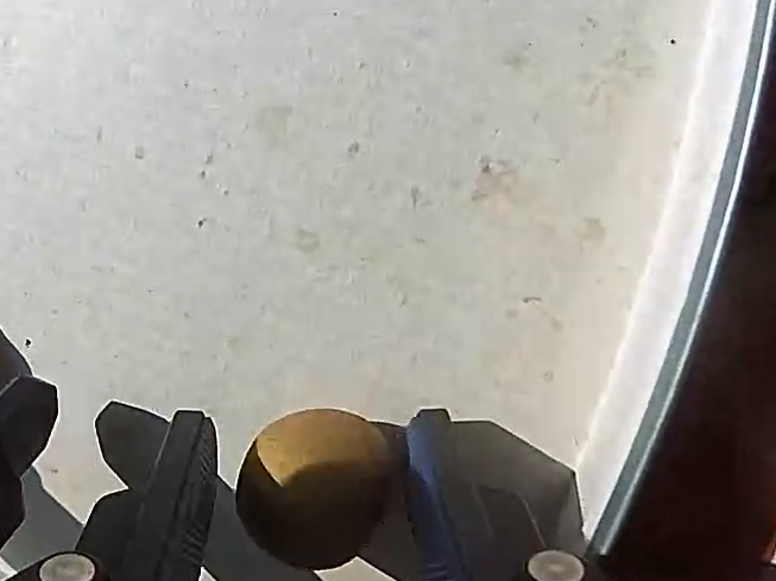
open gripper how much for the brownish-yellow round fruit at (321, 469)? Tell me briefly. Answer: Probably around 2.5 cm.
Find the distance between the brownish-yellow round fruit at (321, 469) and the camera. Tell me briefly. Answer: Somewhere near 11.3 cm.
